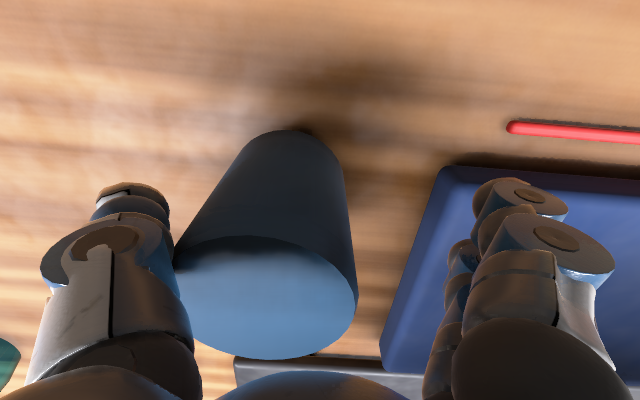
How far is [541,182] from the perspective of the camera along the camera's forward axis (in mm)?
168

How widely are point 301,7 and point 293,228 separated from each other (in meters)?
0.12

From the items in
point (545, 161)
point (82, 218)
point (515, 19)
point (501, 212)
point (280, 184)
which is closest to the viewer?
point (501, 212)

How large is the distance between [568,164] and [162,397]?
9.79 inches

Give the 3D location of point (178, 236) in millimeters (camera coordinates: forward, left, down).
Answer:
(225, 118, 30)

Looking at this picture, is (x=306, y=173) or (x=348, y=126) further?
(x=348, y=126)

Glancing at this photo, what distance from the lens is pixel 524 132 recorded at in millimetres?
166

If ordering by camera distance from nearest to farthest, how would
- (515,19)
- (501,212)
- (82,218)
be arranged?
(501,212), (515,19), (82,218)

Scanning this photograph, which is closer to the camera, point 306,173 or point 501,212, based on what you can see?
point 501,212

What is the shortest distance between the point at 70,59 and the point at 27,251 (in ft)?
0.61

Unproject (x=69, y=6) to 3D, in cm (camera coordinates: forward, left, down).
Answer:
(14.2, 13.2, -10.2)

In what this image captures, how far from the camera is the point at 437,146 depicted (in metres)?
0.18

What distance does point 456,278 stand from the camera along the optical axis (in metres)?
0.10

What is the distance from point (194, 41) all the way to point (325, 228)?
0.13 m

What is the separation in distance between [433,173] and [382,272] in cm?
10.3

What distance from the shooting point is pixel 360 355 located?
31.9 cm

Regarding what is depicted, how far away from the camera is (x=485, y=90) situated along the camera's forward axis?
16.1 cm

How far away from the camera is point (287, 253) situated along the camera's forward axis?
0.300ft

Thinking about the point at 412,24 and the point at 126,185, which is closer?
the point at 126,185

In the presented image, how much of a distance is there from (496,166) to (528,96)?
0.05 metres

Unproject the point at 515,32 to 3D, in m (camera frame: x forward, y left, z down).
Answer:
(0.145, -0.105, -0.090)

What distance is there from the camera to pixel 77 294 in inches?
2.28

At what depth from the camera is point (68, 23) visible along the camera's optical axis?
0.15 metres
